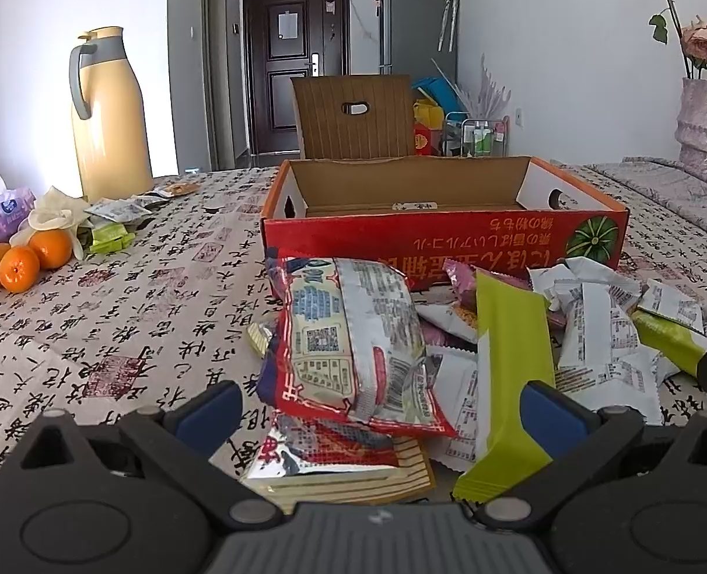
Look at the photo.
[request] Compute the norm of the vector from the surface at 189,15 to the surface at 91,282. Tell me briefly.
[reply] The distance is about 3.14m.
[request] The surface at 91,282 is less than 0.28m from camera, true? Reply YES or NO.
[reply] NO
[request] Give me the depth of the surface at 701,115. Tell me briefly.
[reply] I'd estimate 0.61m.
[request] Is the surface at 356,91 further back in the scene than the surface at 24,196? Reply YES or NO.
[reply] YES
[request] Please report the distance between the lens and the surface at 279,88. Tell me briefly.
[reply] Depth: 4.43m.
